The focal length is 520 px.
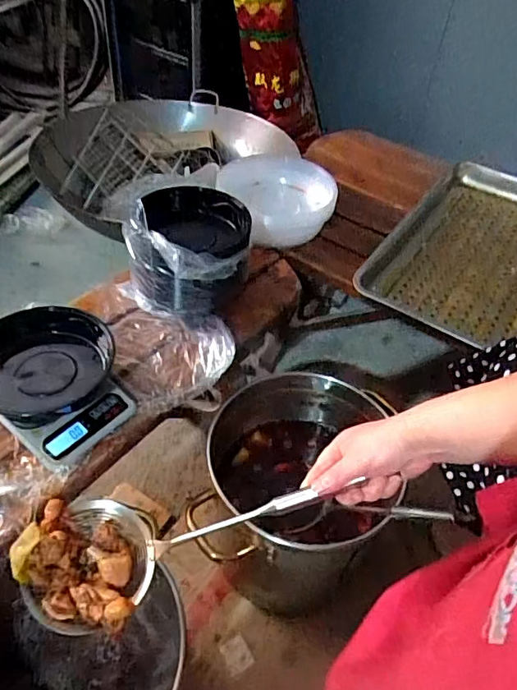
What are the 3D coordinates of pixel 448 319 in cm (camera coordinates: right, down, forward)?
(36.3, -4.9, 100.2)

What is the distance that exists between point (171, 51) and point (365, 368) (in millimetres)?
1561

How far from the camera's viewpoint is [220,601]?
1.003 m

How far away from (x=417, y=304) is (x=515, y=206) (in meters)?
0.491

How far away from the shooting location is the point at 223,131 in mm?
1865

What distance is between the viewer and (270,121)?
6.448ft

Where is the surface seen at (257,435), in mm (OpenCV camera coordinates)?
(-2, 176, 1016)

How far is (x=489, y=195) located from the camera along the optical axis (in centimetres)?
131.1

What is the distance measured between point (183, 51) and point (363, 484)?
2.144 metres

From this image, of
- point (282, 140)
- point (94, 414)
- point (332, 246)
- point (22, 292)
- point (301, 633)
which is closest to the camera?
point (94, 414)

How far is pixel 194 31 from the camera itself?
2.032 m

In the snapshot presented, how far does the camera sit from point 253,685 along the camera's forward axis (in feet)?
2.974

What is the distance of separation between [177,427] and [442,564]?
80.0cm

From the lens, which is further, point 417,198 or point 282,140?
point 282,140

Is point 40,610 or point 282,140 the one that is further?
point 282,140

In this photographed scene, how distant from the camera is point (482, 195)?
131.2cm

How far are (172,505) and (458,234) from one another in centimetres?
88.3

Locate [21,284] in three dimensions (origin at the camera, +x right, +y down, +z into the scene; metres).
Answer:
(-0.728, -0.185, 1.611)

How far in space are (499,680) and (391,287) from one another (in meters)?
0.879

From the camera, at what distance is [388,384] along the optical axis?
1.464m

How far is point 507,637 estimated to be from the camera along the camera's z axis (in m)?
0.244

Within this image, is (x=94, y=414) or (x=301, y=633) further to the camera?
(x=301, y=633)

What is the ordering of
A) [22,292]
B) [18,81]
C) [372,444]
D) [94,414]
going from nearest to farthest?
1. [372,444]
2. [94,414]
3. [22,292]
4. [18,81]
